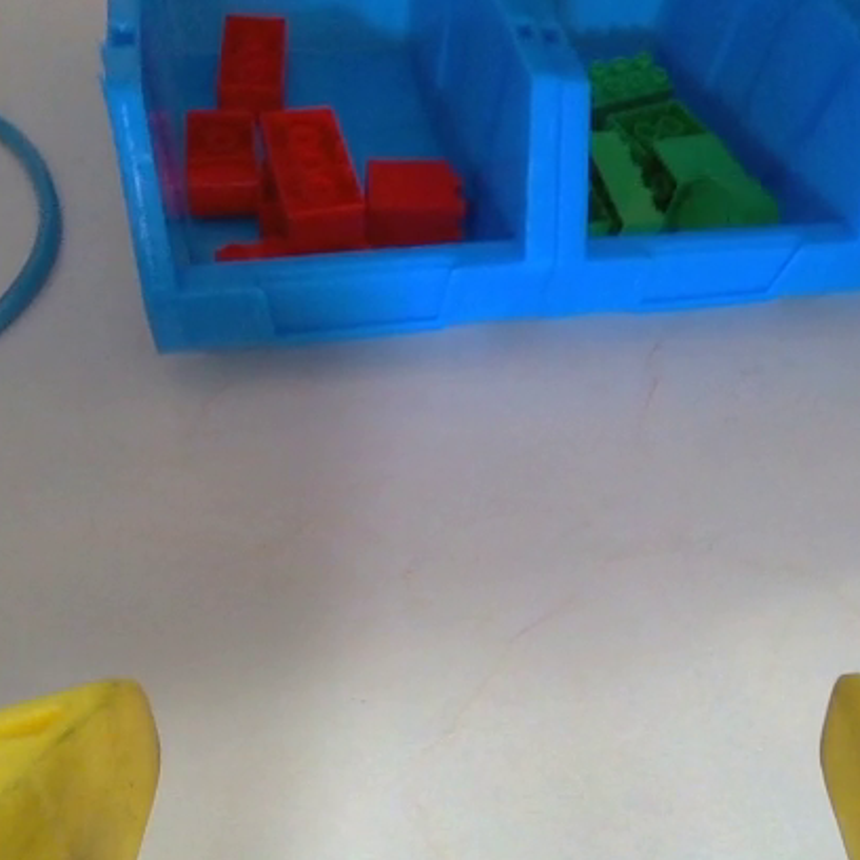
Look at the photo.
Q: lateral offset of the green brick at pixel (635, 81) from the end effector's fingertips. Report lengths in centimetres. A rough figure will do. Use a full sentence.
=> The left-right offset of the green brick at pixel (635, 81) with respect to the end effector is 8 cm to the right.
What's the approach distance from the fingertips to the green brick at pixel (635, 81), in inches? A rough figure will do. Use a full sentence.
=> Looking down the gripper's axis, the fingertips are behind the green brick at pixel (635, 81) by 17 in.
